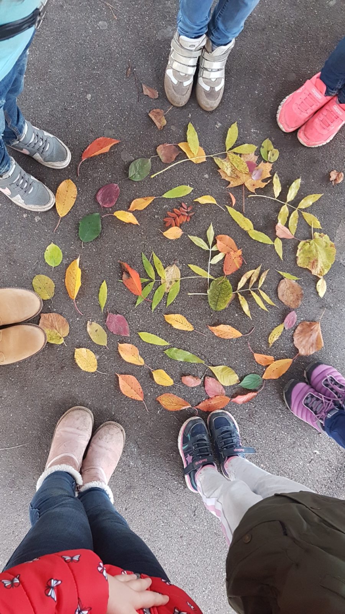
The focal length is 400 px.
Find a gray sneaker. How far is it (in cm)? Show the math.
Position in the image: (181, 68)
Edges: (174, 106), (188, 38)
Apparent size = √((188 − 174)² + (106 − 38)²) = 69 px
Physical size ≈ 18.7 cm
Distance = focal length × physical size ÷ apparent size = 400 × 18.7 ÷ 69 = 108.4 cm
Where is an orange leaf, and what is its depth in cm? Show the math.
Position in the image: (97, 149)
Edges: (76, 170), (116, 139)
Apparent size = √((116 − 76)² + (170 − 139)²) = 51 px
Physical size ≈ 14.3 cm
Distance = focal length × physical size ÷ apparent size = 400 × 14.3 ÷ 51 = 112.2 cm
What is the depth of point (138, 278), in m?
1.130
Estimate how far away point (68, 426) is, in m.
1.107
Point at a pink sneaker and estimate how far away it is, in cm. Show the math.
Position in the image: (302, 104)
Edges: (280, 127), (323, 81)
Apparent size = √((323 − 280)² + (127 − 81)²) = 63 px
Physical size ≈ 17.5 cm
Distance = focal length × physical size ÷ apparent size = 400 × 17.5 ÷ 63 = 111.1 cm
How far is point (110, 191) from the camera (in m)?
1.130
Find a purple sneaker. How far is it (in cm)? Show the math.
Position in the image: (309, 404)
Edges: (285, 387), (327, 416)
Apparent size = √((327 − 285)² + (416 − 387)²) = 51 px
Physical size ≈ 14.3 cm
Distance = focal length × physical size ÷ apparent size = 400 × 14.3 ÷ 51 = 112.2 cm
